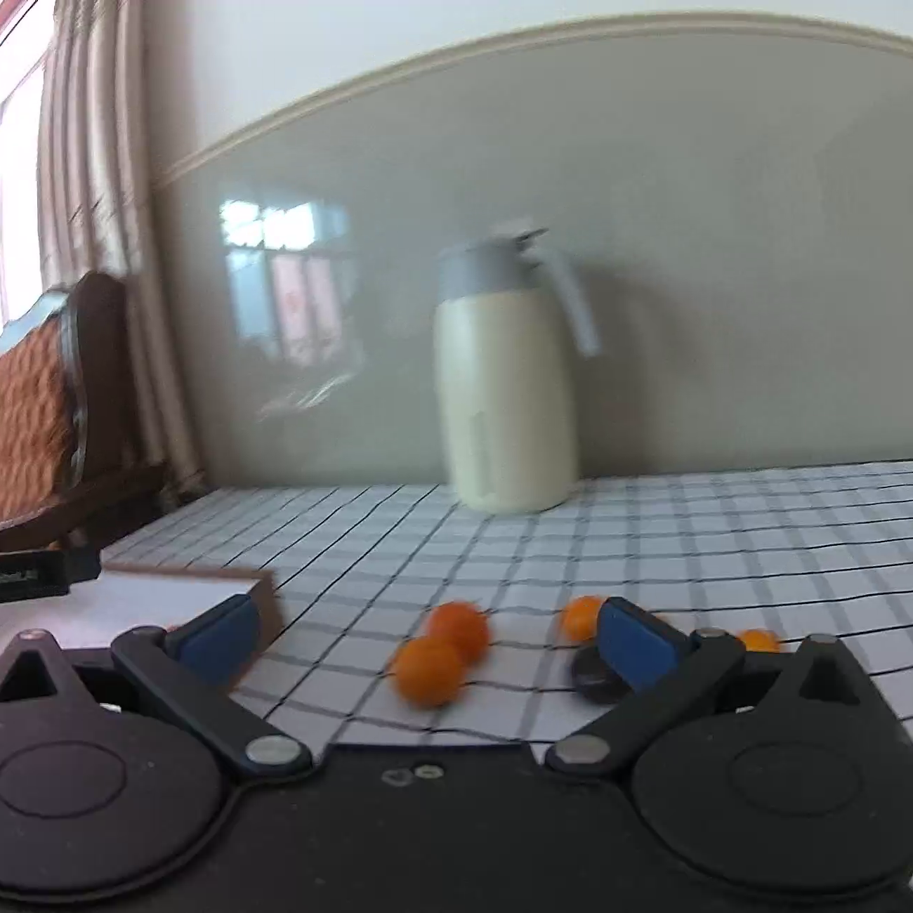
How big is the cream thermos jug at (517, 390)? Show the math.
Actual size ≈ 26.4 cm
Opposite edges: (512, 237), (522, 511)
Apparent size = √((522 - 512)² + (511 - 237)²) = 274 px
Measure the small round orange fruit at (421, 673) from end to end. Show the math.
Actual size ≈ 3.7 cm
Opposite edges: (393, 681), (463, 663)
Apparent size = √((463 - 393)² + (681 - 663)²) = 72 px
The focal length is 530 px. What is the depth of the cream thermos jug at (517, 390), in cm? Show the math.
Depth = focal length · actual size / apparent size = 530 · 26.4 / 274 = 51.1 cm
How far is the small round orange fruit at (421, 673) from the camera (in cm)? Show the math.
Depth = focal length · actual size / apparent size = 530 · 3.7 / 72 = 27.2 cm
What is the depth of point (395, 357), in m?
0.655
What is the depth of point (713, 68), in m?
0.404
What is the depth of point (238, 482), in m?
0.811
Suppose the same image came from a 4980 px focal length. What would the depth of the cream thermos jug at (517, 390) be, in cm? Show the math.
Depth = focal length · actual size / apparent size = 4980 · 26.4 / 274 = 479.8 cm
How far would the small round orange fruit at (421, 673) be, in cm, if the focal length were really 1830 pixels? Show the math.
Depth = focal length · actual size / apparent size = 1830 · 3.7 / 72 = 94.0 cm
